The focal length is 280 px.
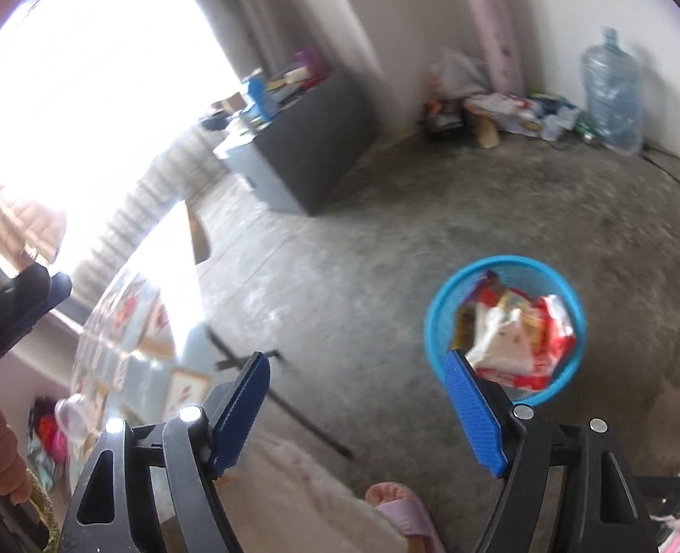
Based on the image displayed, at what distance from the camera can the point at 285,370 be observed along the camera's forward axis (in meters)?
0.753

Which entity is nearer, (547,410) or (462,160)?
(547,410)

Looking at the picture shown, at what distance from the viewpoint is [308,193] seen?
1.047m

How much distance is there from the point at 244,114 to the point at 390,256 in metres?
0.686

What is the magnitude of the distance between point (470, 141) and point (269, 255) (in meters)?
0.918

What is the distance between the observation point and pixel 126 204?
5.770 ft

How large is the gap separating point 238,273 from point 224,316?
0.201 metres

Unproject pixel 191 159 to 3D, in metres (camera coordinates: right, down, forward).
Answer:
(-1.202, -0.940, 1.899)

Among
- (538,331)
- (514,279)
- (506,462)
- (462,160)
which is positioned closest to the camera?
(506,462)

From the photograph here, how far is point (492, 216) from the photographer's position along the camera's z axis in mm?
701

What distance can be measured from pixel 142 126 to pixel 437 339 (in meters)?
2.384

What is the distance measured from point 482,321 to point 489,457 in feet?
1.197

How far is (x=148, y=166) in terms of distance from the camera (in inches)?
67.73

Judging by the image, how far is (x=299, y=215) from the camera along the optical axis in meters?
1.148

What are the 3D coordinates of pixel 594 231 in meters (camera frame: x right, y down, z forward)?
(0.667, -0.129, 0.505)

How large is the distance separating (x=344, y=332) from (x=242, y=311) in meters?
0.452

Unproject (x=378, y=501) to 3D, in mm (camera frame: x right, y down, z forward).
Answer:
(70, 459, 436)

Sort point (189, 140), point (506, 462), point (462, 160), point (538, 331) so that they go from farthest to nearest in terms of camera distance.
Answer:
point (189, 140) > point (462, 160) > point (538, 331) > point (506, 462)

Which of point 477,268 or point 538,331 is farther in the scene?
point 477,268

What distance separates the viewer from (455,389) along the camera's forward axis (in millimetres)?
100

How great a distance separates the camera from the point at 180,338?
0.268 meters

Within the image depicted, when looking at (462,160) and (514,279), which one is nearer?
(514,279)

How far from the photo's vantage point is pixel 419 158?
99.3 cm
